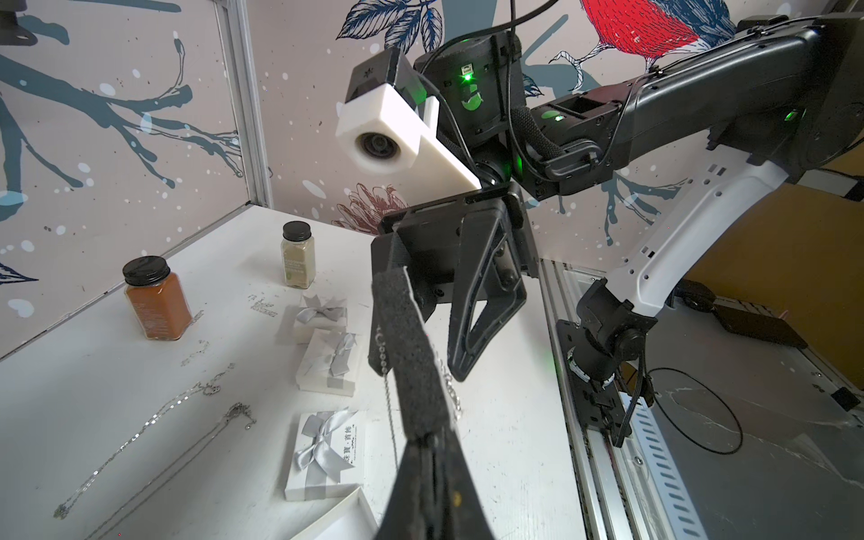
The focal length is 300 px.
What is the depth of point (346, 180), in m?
0.742
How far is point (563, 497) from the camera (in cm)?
34.9
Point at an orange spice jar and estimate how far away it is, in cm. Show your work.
Position in the image: (154, 293)
Edge pixels: (138, 258), (177, 339)
Size in pixels = sqrt((177 - 138)^2 + (339 - 258)^2) = 90 px
Actual size ≈ 11.2 cm
Distance from the camera = focal length * actual size / size in pixels = 300 * 11.2 / 90 = 37.3 cm
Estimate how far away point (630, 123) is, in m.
0.242
